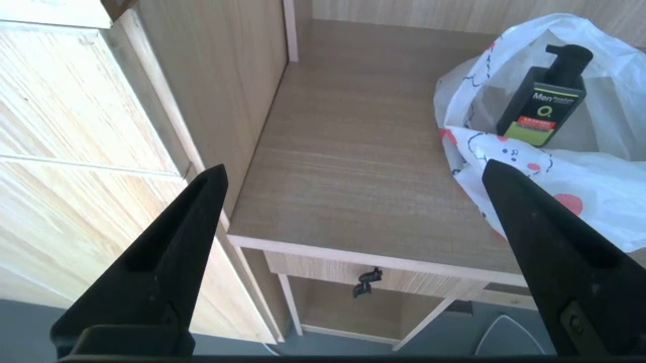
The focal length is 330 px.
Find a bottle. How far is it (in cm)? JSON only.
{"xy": [546, 96], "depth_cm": 39.0}
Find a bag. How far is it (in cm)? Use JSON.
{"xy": [606, 192], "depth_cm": 30.7}
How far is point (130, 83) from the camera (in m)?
0.208
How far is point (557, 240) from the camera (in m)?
0.089
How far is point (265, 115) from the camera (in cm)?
47.6
